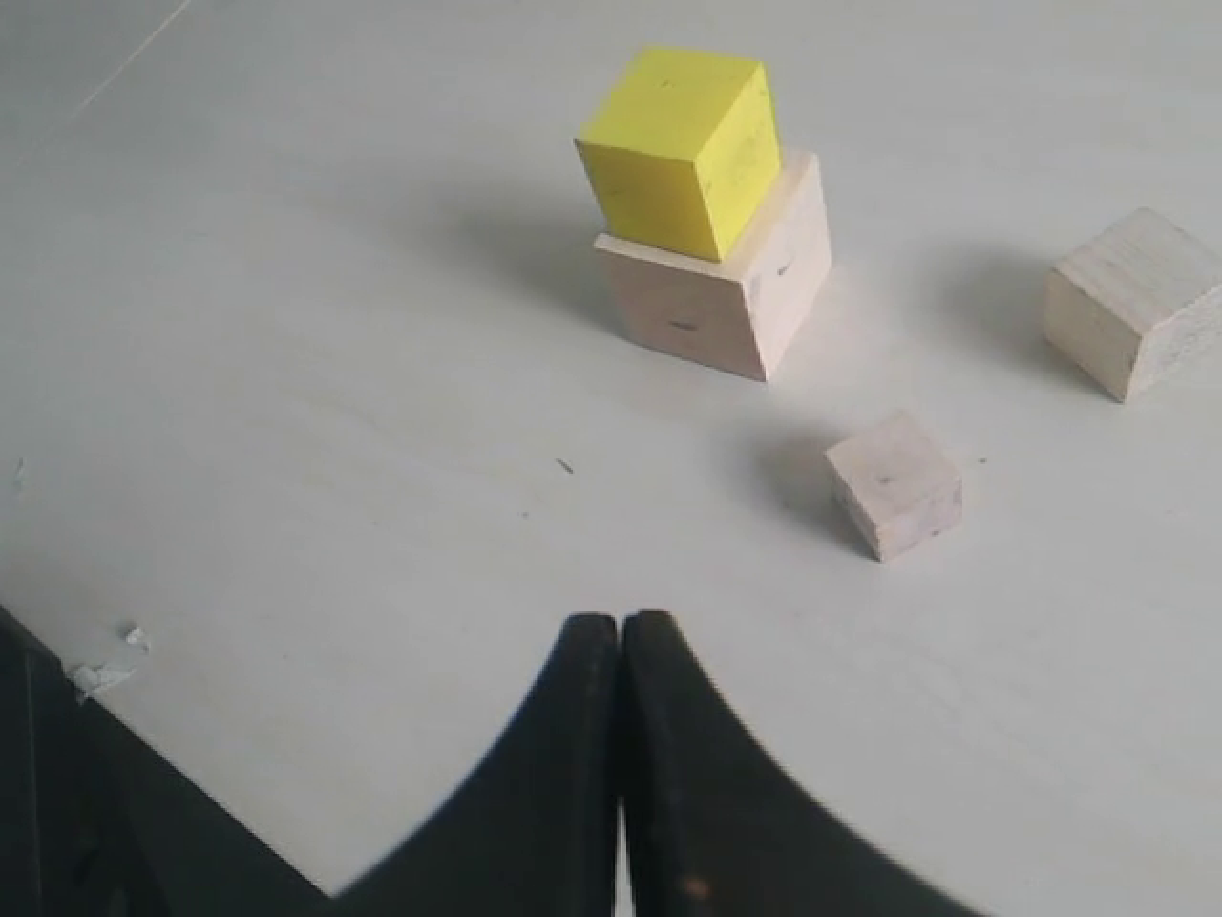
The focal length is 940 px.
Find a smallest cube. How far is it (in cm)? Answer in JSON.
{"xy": [898, 486], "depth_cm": 38.1}
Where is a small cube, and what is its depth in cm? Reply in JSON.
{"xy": [1135, 297], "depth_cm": 38.1}
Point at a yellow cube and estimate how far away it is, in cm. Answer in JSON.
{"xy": [680, 151], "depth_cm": 37.5}
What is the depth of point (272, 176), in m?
0.702
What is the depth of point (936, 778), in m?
0.359
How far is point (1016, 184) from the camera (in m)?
0.492
